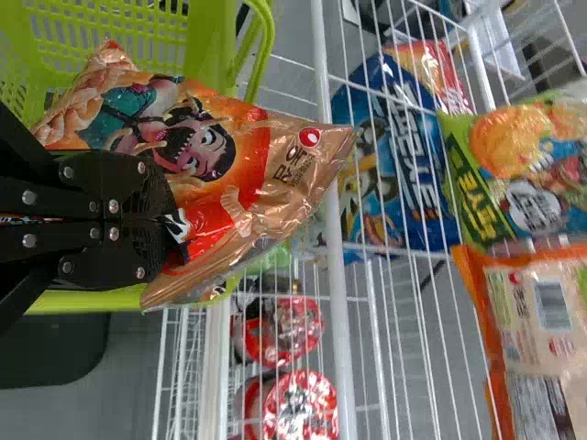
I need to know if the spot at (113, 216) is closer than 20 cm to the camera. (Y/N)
Y.

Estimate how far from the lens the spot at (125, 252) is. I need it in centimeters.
14.0

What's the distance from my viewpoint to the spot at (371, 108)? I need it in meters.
0.458

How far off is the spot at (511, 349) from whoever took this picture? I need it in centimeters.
27.2

